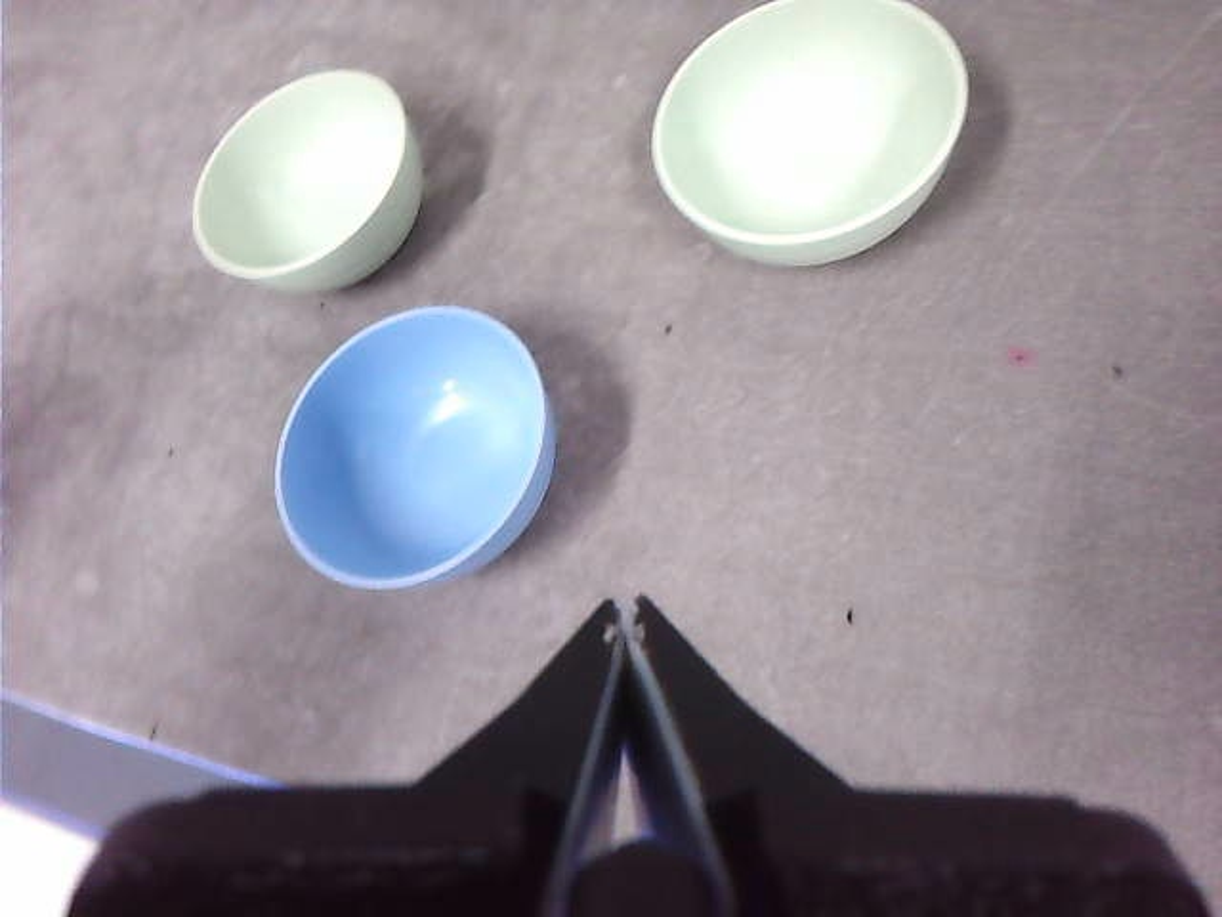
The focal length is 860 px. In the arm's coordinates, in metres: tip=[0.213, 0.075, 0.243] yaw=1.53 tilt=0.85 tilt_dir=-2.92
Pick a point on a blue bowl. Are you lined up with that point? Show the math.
Blue bowl: pixel (417, 440)
Spot straight below the gripper: (789, 770)
Error right in the picture: about -0.179 m
Error up in the picture: about 0.165 m
Picture right, in the arm's axes = (cos(yaw), sin(yaw)) = (cos(1.53), sin(1.53)) = (0.041, 0.999)
Picture up, in the arm's axes = (-sin(yaw), cos(yaw)) = (-0.999, 0.041)
Move = error right * picture right + error up * picture up = -0.179 * (0.041, 0.999) + 0.165 * (-0.999, 0.041) = (-0.172, -0.172) m
Target = tip + move = (0.213, 0.075) + (-0.172, -0.172) = (0.041, -0.097) m
Distance to move = sqrt((-0.172)^2 + (-0.172)^2) = 0.243 m
Lined up (within 0.02 m)? 0.243 >= 0.02, so no
